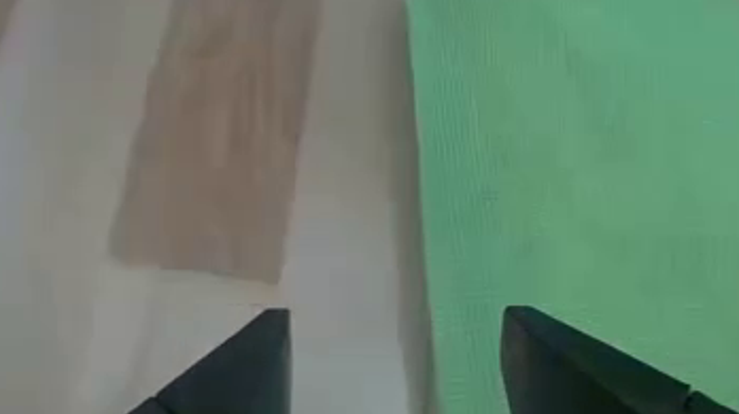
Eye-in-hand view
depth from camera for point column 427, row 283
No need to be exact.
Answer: Approximately 21 cm.
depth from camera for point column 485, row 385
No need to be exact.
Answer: Approximately 20 cm.
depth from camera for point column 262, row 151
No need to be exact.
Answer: Approximately 21 cm.
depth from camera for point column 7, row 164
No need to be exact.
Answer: Approximately 19 cm.
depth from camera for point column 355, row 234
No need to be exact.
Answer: Approximately 21 cm.
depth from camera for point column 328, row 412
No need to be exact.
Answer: Approximately 18 cm.
